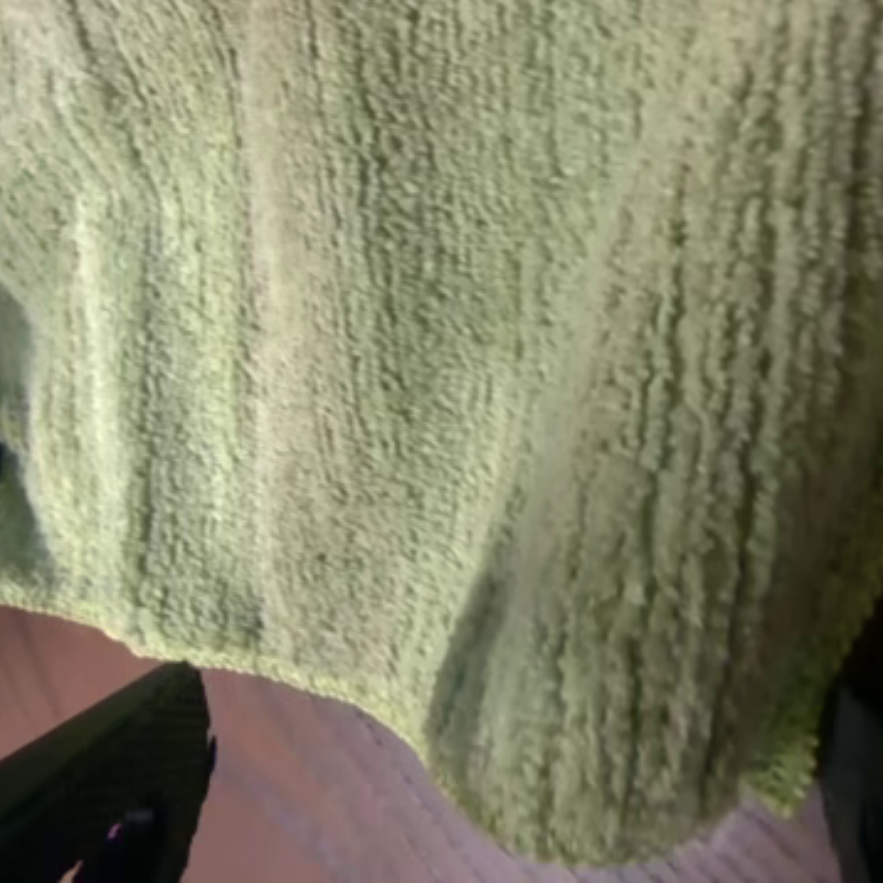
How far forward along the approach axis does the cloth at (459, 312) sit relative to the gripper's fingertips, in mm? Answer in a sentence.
In the pointing direction, the distance still to close between the jaws and the cloth at (459, 312) is 47 millimetres.
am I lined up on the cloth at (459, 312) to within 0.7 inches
no
